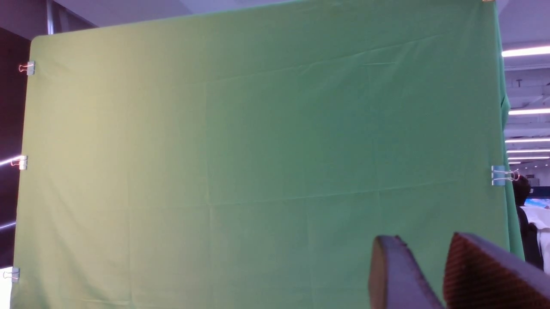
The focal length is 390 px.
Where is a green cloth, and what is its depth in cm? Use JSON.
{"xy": [258, 150], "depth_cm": 67.2}
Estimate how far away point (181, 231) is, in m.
0.704
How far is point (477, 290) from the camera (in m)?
0.107
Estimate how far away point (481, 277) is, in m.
0.105
